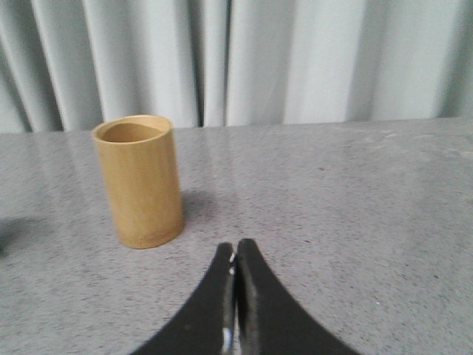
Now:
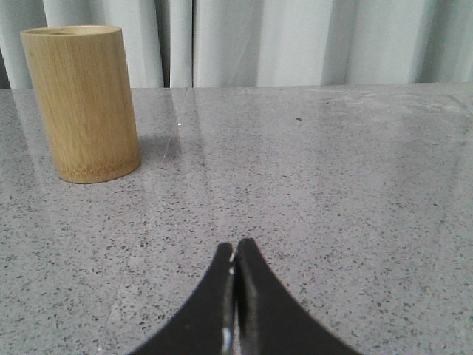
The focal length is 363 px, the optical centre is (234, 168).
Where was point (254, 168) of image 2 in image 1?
[280, 232]
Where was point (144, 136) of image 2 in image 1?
[185, 192]
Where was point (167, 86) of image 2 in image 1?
[202, 123]
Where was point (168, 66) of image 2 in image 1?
[202, 108]
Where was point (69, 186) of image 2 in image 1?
[129, 251]
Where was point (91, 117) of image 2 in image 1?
[146, 200]
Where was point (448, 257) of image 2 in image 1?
[439, 336]
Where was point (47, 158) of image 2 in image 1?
[107, 218]
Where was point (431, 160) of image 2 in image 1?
[439, 223]
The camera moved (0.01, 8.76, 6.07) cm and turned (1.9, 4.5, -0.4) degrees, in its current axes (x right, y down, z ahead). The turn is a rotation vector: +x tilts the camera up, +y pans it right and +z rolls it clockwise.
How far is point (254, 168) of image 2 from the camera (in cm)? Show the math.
In image 1: (280, 232)
Lens distortion: small
With the camera's turn undone = (280, 232) rotated by (-1.9, -4.5, 0.4) degrees = (251, 244)
Parallax in y = 244 - 168 = 76 px
Pixels from centre = 244 - 168 = 76 px
Depth = (focal length × move down - pixels from centre × move ahead) / parallax = (363 × 8.76 - 76 × 6.07) / 76 = (3179.88 - 461.32) / 76 = 2718.56 / 76 = 35.8 cm
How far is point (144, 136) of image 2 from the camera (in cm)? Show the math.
In image 1: (185, 192)
Lens distortion: small
With the camera's turn undone = (185, 192) rotated by (-1.9, -4.5, 0.4) degrees = (155, 204)
Parallax in y = 204 - 136 = 68 px
Pixels from centre = 204 - 168 = 36 px
Depth = (focal length × move down - pixels from centre × move ahead) / parallax = (363 × 8.76 - 36 × 6.07) / 68 = (3179.88 - 218.52) / 68 = 2961.36 / 68 = 43.5 cm
